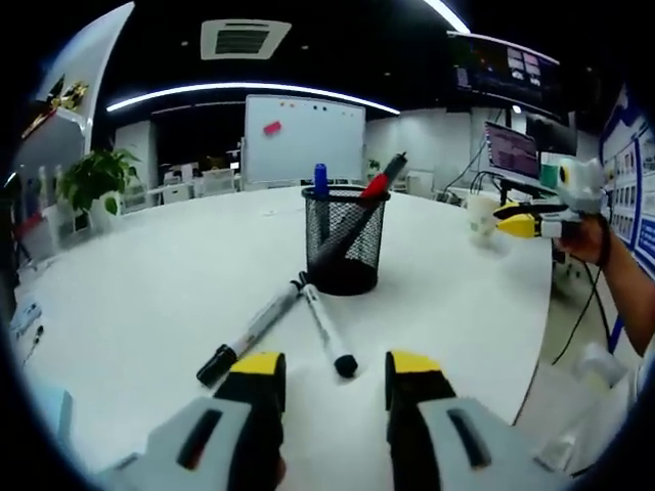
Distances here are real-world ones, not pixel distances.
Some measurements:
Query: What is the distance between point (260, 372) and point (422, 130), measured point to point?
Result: 590.2 cm.
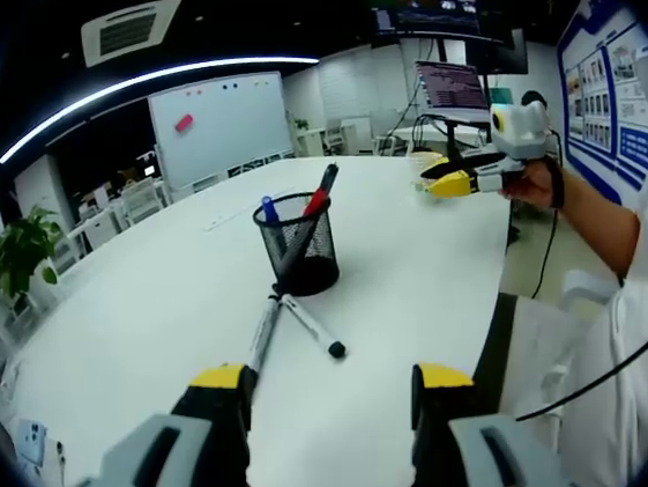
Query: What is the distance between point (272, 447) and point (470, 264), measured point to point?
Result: 29.3 cm.
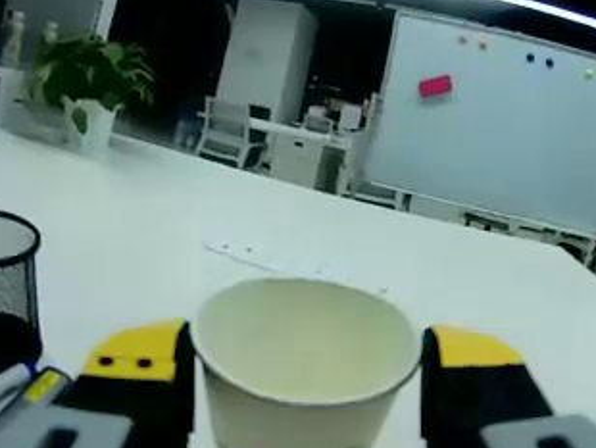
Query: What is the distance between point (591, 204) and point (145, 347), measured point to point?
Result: 140.3 cm.
